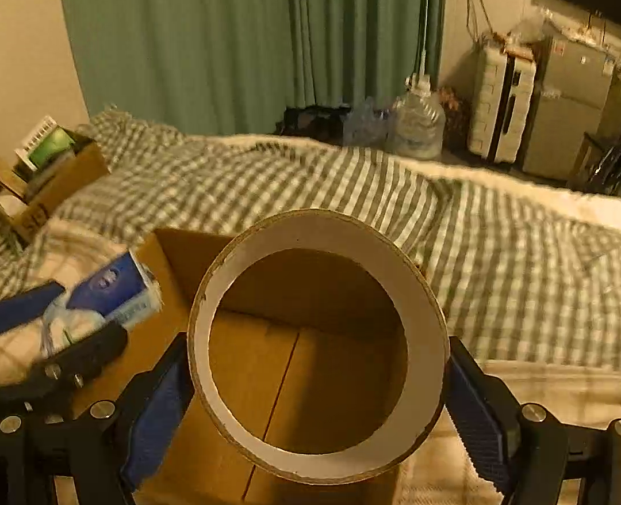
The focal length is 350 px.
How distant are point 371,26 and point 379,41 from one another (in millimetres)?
115

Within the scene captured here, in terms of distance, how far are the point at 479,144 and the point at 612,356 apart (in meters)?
1.708

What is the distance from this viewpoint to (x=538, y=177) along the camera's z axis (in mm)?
1643

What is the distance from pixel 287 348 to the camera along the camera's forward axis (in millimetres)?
313

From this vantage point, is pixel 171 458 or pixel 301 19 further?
pixel 301 19

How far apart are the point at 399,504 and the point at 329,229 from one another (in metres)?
0.228

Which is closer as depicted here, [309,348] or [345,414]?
[345,414]

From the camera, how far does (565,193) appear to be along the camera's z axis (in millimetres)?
550

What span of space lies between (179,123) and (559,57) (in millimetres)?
1773

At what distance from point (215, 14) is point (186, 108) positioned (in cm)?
44.4

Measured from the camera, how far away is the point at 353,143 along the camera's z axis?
180.1cm

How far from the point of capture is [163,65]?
1.030 meters

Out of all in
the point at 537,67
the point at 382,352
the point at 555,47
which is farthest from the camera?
the point at 537,67

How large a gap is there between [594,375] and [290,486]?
0.260 meters

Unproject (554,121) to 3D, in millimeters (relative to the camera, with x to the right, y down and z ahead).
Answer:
(1254, -666, 1422)

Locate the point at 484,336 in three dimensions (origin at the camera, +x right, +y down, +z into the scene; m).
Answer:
(0.153, 0.075, 0.281)

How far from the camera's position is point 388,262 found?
0.359ft

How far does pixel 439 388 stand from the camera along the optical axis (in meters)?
0.097

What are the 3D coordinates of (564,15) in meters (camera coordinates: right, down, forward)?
(1.439, -1.335, 1.272)

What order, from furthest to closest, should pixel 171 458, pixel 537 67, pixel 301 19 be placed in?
pixel 301 19 > pixel 537 67 > pixel 171 458

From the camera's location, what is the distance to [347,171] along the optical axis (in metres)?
0.451

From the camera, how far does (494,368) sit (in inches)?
9.98

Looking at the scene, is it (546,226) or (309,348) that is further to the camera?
(546,226)
